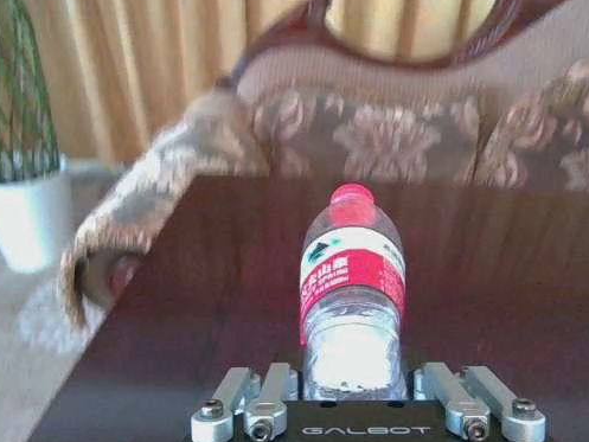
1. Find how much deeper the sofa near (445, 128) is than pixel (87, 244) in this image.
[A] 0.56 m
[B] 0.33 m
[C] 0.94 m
[A]
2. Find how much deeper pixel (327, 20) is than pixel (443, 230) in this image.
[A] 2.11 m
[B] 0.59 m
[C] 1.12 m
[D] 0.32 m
[C]
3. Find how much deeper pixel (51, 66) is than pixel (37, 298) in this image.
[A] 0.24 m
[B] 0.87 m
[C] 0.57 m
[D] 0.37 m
[C]
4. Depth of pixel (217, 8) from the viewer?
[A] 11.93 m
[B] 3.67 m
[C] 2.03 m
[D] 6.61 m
[C]
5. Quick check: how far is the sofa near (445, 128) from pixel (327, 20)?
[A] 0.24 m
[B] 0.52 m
[B]
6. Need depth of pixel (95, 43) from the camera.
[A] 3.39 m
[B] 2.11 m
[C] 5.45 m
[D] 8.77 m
[B]
